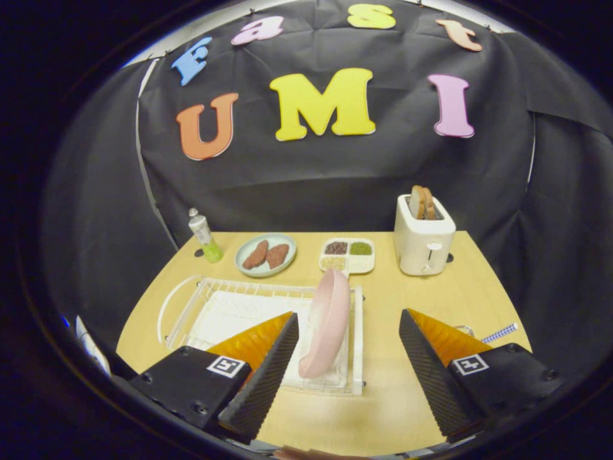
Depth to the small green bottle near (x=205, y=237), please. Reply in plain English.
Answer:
The camera is separated from the small green bottle near (x=205, y=237) by 0.604 metres.
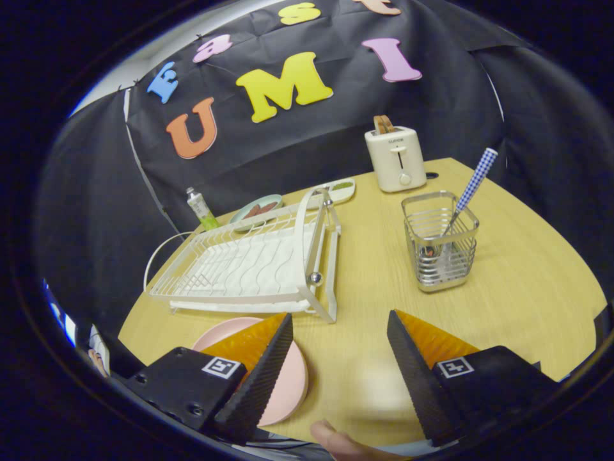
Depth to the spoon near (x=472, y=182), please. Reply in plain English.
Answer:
The camera is separated from the spoon near (x=472, y=182) by 0.147 metres.
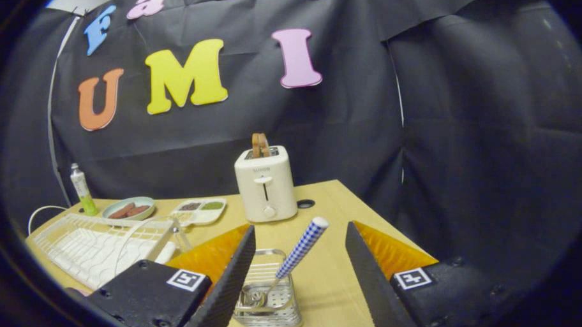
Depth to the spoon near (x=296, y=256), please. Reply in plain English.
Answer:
The camera is separated from the spoon near (x=296, y=256) by 0.139 metres.
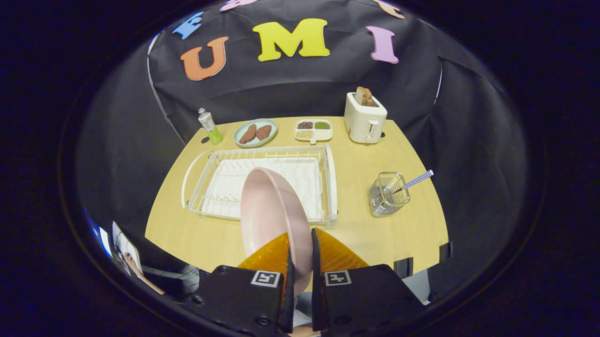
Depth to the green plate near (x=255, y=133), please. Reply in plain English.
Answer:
The camera is separated from the green plate near (x=255, y=133) by 0.641 metres.
